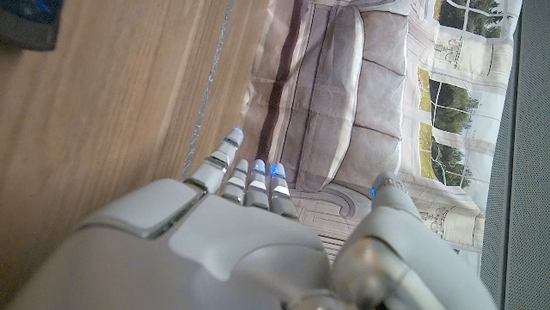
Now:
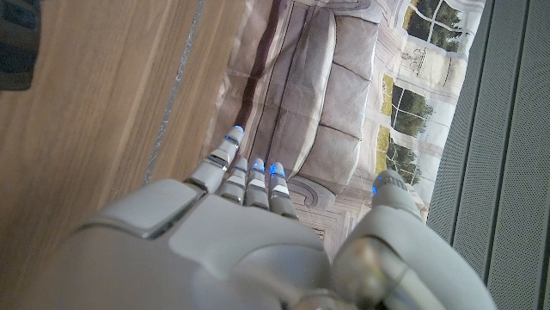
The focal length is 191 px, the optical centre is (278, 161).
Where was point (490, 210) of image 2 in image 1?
out of view
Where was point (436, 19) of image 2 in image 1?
[471, 6]
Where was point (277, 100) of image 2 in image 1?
[305, 103]
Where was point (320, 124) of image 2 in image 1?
[355, 125]
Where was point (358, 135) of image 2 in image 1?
[398, 135]
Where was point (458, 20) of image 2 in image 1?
[496, 4]
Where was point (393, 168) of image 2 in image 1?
[438, 169]
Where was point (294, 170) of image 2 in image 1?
[328, 177]
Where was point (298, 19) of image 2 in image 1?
[321, 20]
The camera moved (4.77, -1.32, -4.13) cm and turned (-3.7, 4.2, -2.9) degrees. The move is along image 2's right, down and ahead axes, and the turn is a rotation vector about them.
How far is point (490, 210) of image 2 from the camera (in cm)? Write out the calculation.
Same point in image 1: out of view, so can't triangulate
Depth by eye ≈ 108.3 cm
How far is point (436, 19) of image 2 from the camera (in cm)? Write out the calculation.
Same point in image 1: (471, 6)
Lens distortion: small, but non-square pixels can throw off triangulation
Depth by eye ≈ 72.1 cm
